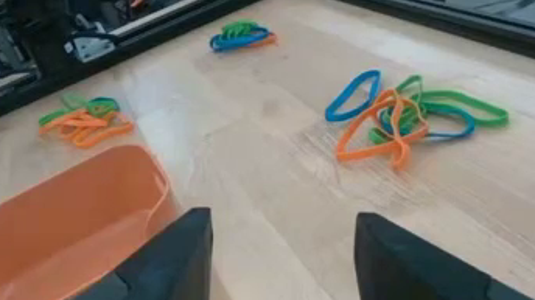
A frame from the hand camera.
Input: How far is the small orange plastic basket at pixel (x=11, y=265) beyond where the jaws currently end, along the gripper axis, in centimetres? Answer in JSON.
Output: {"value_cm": 20.8}
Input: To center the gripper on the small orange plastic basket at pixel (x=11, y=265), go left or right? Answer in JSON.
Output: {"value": "left"}
